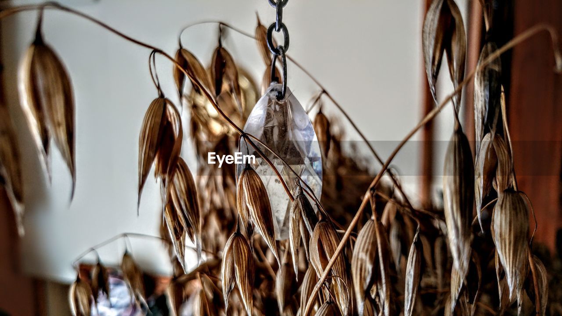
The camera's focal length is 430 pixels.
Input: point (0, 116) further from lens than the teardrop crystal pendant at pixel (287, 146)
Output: Nope
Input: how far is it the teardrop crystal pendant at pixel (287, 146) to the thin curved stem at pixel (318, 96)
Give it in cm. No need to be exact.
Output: About 2 cm
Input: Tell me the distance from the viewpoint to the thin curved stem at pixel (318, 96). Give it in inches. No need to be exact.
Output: About 5 in
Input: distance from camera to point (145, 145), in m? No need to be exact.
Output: About 0.09 m
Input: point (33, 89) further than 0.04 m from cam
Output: Yep
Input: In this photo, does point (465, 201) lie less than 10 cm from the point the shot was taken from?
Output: Yep
